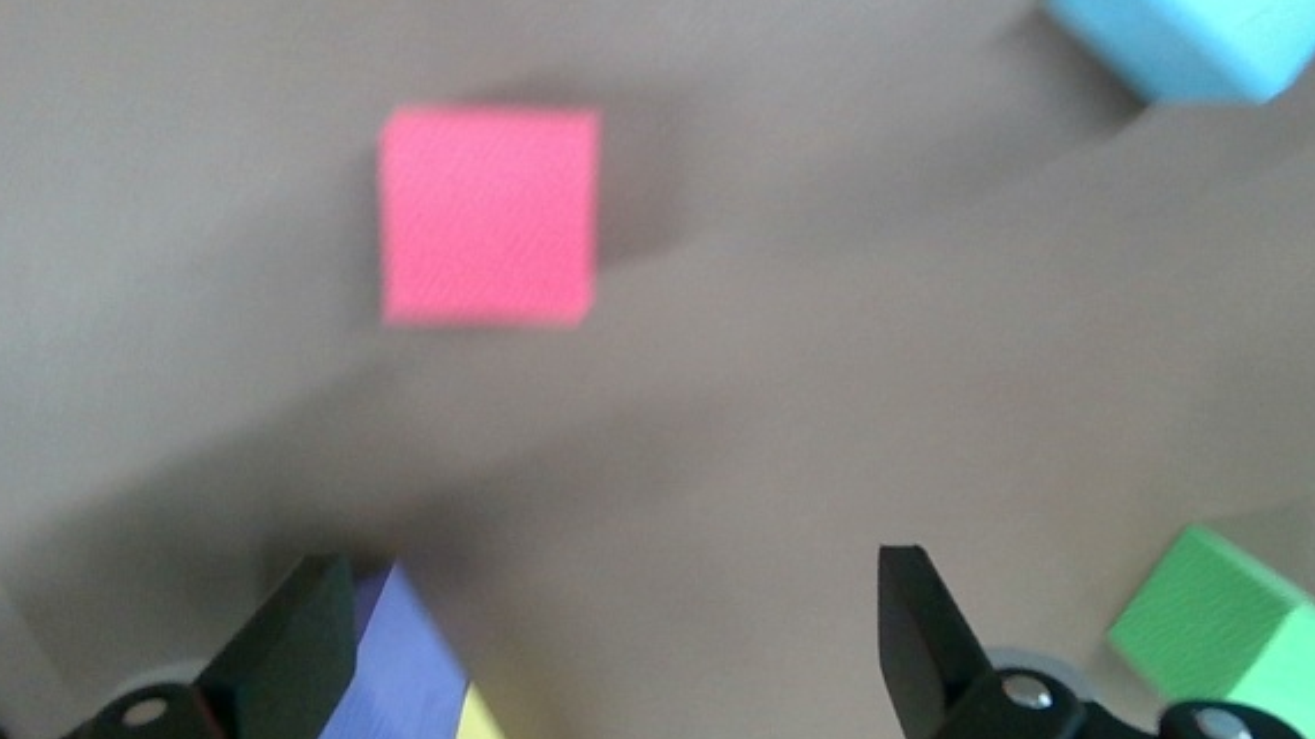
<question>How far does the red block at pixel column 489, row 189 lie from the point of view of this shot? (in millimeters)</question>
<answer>265 mm.</answer>
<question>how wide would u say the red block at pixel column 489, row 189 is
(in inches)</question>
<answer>2.5 in.</answer>
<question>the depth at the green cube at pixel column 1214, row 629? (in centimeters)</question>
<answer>34.0 cm.</answer>
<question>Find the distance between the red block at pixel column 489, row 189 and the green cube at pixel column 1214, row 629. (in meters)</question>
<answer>0.319 m.</answer>
